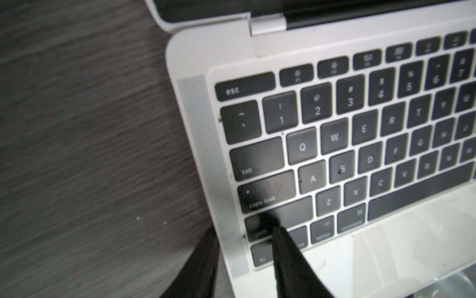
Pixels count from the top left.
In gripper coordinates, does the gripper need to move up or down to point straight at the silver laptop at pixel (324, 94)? up
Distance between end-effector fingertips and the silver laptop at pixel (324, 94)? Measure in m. about 0.08 m
